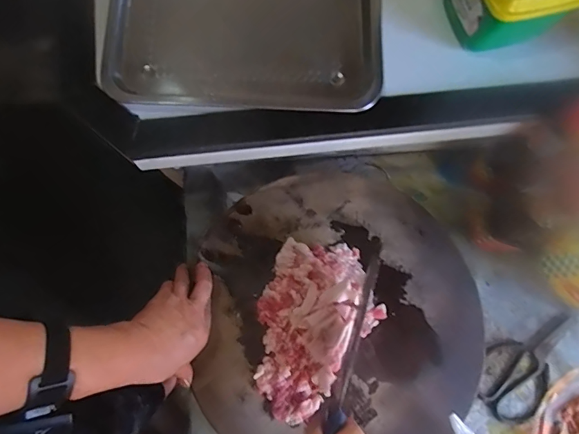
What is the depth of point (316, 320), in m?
0.487
